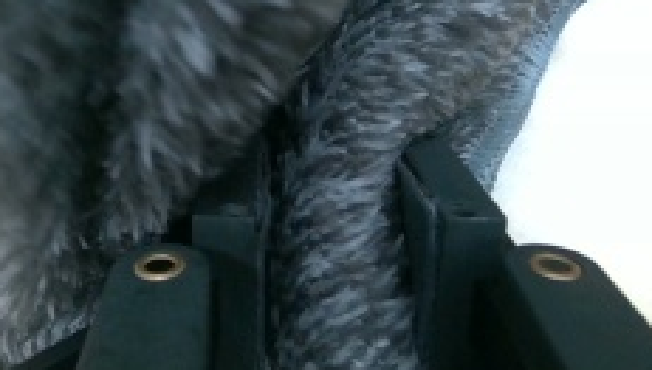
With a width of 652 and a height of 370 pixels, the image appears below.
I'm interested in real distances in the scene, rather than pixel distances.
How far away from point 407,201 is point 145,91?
39mm

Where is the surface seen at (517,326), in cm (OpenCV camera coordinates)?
(2.0, 1.5, 6.9)

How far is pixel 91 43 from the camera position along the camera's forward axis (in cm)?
7.4

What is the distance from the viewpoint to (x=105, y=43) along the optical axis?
0.074 m

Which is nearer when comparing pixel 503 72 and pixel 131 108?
pixel 131 108

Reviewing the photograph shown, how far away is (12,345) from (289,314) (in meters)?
0.041

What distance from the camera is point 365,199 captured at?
0.089 m

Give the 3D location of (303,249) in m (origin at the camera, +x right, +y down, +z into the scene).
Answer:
(-0.003, 0.009, 0.088)

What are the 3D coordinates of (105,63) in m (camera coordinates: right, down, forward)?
(-0.028, -0.016, 0.076)

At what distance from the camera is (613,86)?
0.158 metres

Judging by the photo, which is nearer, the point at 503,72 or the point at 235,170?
the point at 235,170

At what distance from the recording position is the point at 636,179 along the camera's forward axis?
15.3 cm

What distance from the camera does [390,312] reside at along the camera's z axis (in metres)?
0.087

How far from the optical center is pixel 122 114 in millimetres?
79

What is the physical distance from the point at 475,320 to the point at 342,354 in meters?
0.018

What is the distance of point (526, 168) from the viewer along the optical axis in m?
0.151

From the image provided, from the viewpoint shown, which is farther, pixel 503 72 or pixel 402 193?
pixel 503 72

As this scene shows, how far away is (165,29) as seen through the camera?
7.2cm
